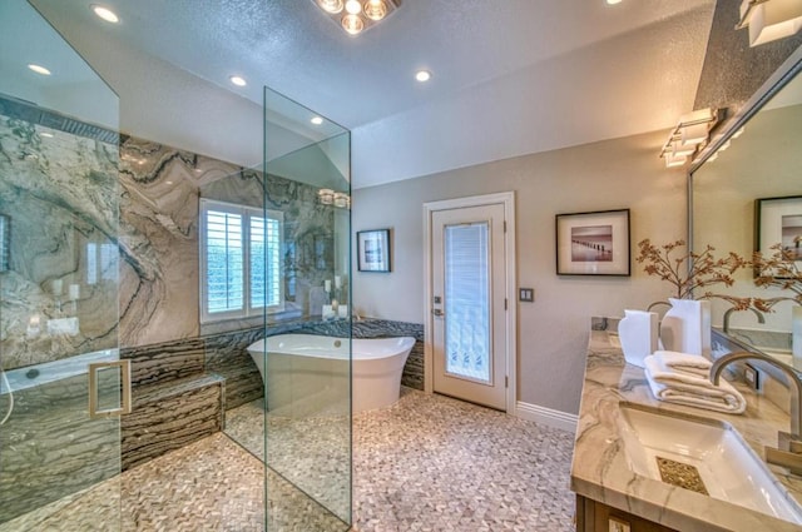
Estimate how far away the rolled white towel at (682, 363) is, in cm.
127.5
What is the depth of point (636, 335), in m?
1.666
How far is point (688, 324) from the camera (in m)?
1.552
